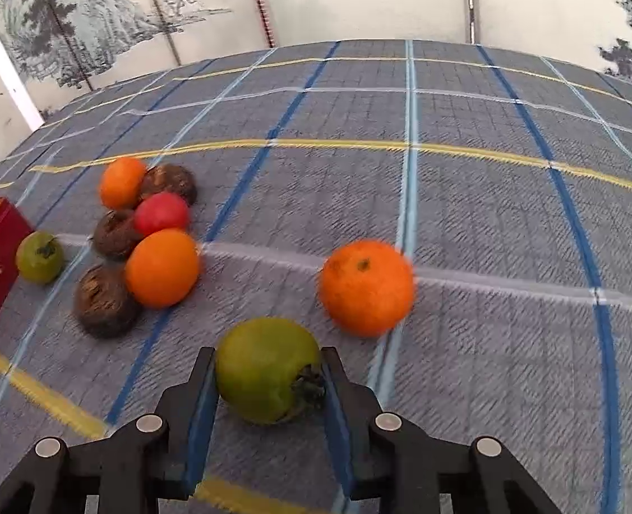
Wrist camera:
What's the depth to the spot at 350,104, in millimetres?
280 millimetres.
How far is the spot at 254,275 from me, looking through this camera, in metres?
0.165 metres.
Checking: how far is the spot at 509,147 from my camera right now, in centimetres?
21.1 centimetres.
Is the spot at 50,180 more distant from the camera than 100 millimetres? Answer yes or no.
Yes.
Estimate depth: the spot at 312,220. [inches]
7.3 inches.
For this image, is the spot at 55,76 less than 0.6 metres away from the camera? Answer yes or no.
No.
